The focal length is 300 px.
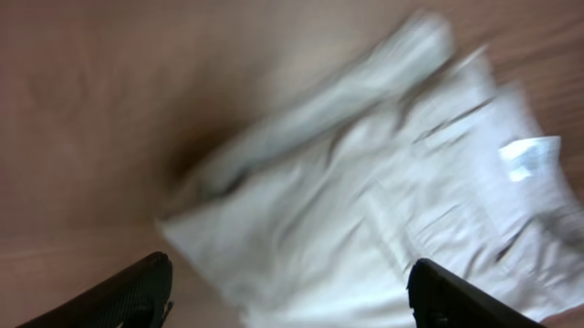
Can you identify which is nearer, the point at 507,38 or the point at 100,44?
the point at 100,44

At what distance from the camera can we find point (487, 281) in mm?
296

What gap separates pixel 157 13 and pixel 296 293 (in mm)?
264

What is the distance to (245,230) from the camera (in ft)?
0.854

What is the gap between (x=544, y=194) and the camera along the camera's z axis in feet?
0.931

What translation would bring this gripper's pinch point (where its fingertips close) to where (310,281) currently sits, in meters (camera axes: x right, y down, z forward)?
(0.017, 0.075, 0.181)

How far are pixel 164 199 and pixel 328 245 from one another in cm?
14.9

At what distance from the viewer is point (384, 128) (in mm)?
256

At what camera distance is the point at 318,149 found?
253mm

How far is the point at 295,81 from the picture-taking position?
0.241 metres

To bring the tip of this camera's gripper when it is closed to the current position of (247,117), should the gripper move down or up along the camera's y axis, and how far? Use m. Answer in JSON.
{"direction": "up", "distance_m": 0.073}

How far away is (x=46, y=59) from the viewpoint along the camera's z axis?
0.220m

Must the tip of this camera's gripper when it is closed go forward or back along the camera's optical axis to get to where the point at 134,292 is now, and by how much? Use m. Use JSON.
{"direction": "back", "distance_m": 0.022}

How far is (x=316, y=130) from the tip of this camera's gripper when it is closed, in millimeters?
168

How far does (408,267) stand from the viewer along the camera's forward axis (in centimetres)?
28.4

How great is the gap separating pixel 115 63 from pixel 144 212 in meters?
0.121

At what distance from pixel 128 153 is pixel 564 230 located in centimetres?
41.5

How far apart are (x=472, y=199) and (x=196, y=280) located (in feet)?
0.869

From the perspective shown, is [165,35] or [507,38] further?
[507,38]

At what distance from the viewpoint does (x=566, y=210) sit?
289mm

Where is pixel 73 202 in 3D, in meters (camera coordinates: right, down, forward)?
(-0.180, 0.031, 0.241)

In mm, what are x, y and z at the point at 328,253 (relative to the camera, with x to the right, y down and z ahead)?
(33, 82, 273)

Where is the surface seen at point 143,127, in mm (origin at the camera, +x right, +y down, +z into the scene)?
(-119, -30, 236)

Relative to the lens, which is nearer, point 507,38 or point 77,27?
point 77,27

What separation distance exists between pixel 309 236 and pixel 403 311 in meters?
0.127
